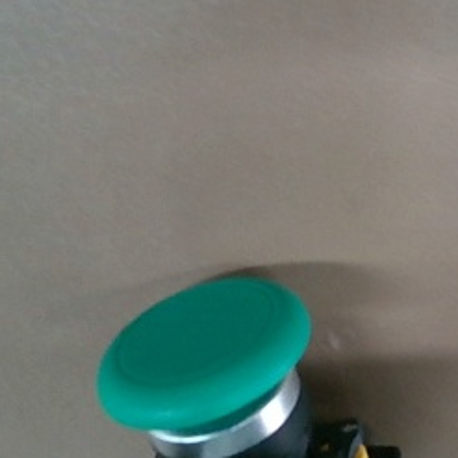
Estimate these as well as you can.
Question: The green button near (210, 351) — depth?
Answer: About 128 mm

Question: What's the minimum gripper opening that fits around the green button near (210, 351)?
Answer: About 39 mm

